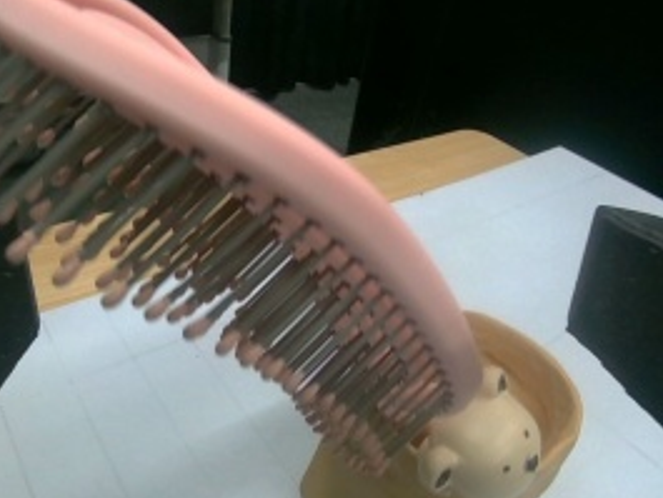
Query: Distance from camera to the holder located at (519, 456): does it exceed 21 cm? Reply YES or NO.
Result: NO.
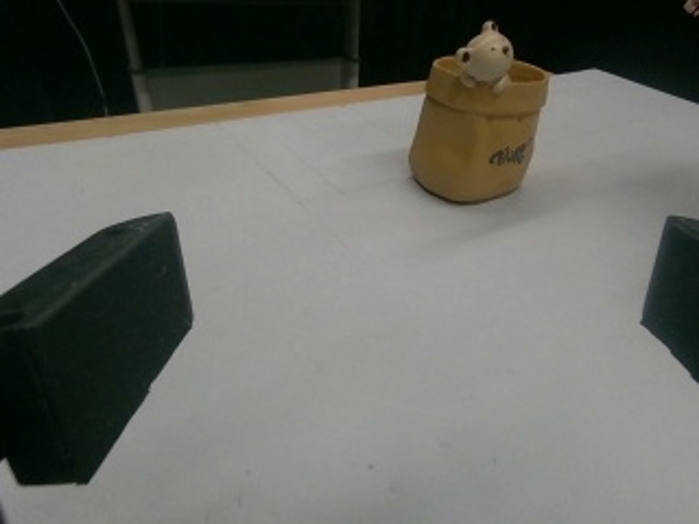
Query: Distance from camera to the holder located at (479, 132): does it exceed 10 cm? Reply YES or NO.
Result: YES.
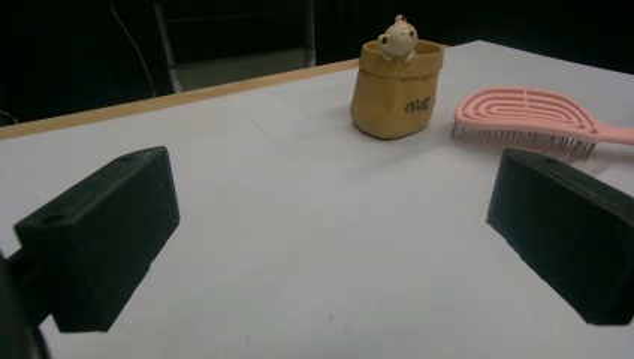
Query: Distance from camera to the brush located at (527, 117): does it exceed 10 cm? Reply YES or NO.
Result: YES.
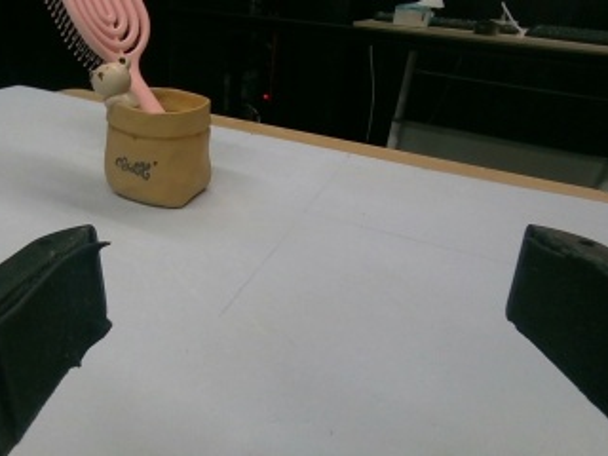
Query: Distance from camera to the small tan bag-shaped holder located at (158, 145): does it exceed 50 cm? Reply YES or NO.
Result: NO.
